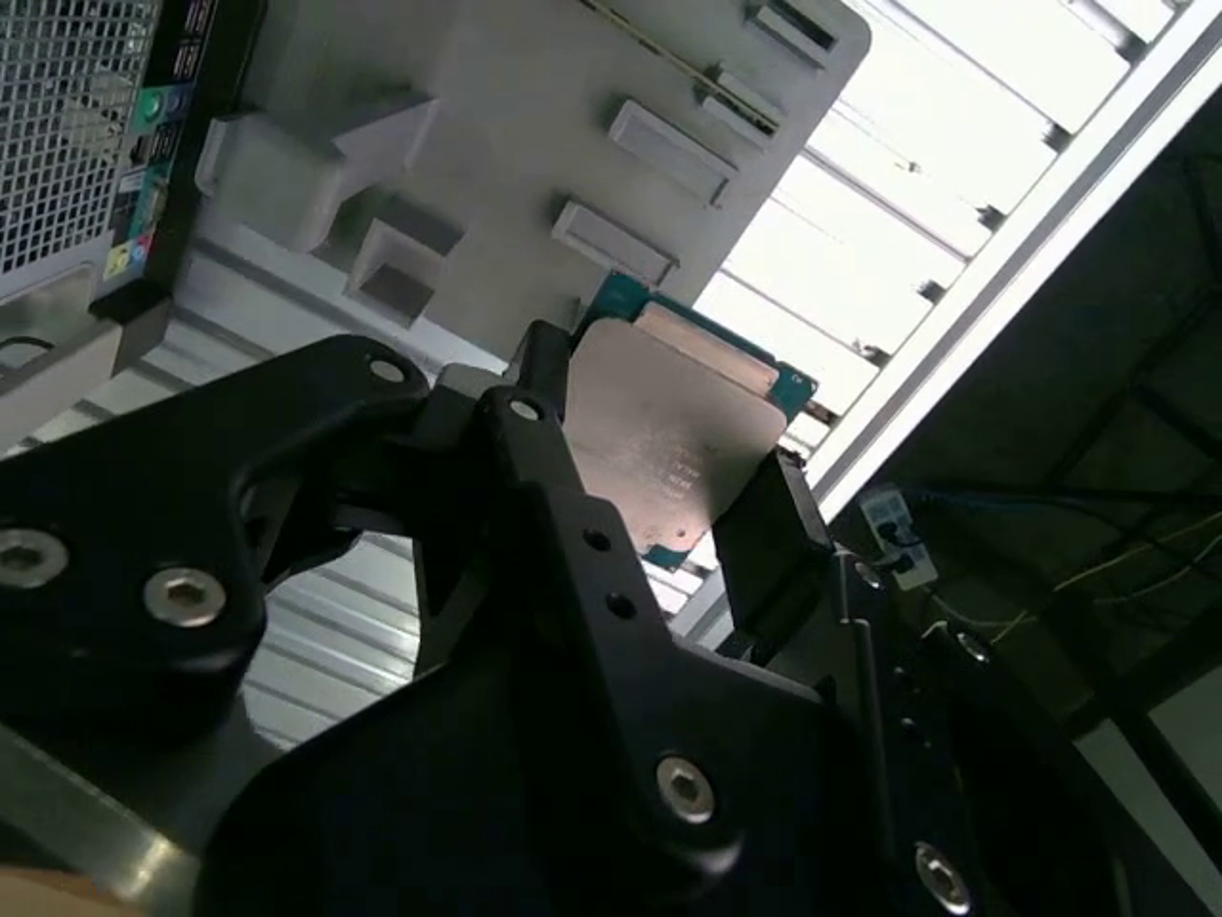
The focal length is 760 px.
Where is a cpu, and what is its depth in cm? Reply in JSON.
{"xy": [671, 438], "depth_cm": 14.4}
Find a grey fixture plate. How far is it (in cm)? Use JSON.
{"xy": [516, 94], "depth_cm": 31.6}
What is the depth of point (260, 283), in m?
0.37
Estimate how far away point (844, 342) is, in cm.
37.4
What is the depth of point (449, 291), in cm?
36.0
